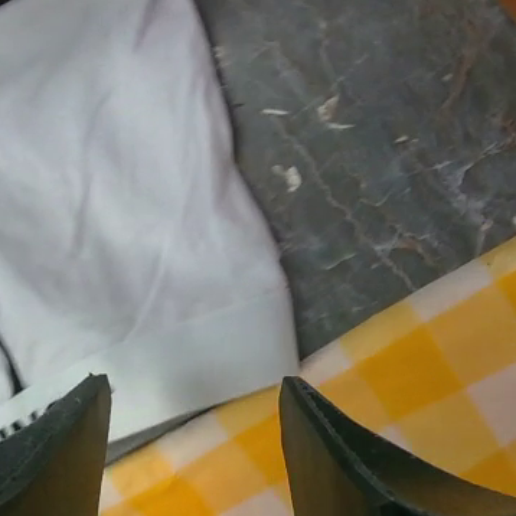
Input: Along the gripper's pointing direction, would the white cloth at column 55, row 130 lie beyond a 0.04 m advance?
Output: yes
Input: Must the jaws be moved left so they line up with the white cloth at column 55, row 130?
Output: yes
